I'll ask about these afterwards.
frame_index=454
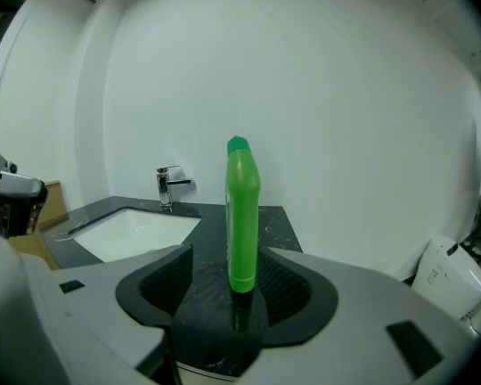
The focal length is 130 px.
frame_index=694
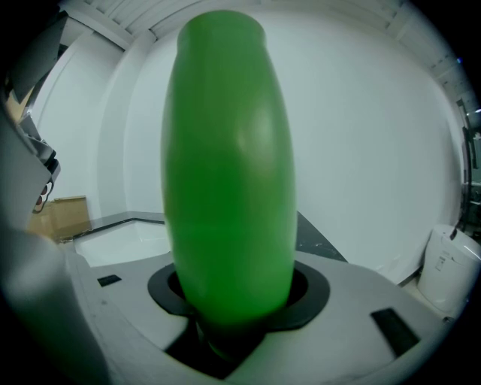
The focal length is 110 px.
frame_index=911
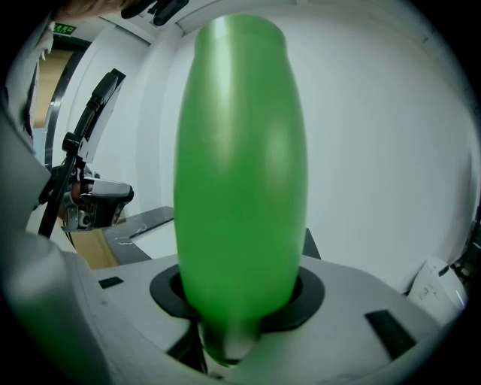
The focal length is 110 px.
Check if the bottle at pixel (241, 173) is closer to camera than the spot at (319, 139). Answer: yes
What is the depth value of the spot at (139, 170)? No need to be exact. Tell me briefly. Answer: 25 inches or so.
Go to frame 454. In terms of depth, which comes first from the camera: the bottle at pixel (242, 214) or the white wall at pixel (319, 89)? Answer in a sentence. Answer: It's the bottle.
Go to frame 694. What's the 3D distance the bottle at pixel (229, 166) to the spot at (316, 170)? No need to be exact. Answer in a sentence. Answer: It's about 17 inches.
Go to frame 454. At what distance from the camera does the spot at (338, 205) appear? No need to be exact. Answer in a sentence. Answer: The depth is 20 inches.
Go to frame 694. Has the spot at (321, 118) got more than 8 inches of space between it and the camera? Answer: yes
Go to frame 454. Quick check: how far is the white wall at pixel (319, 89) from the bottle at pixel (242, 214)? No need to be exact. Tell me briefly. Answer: roughly 23 inches
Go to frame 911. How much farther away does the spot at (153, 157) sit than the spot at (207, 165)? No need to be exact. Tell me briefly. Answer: Something like 26 inches.
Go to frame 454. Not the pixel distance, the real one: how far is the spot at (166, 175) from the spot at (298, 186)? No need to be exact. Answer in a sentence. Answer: My estimate is 21 inches.
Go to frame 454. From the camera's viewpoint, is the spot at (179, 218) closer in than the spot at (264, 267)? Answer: no
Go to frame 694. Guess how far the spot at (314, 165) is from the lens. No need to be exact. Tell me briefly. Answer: Roughly 14 inches.
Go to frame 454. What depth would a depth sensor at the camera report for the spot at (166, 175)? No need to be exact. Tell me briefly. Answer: 20 inches.
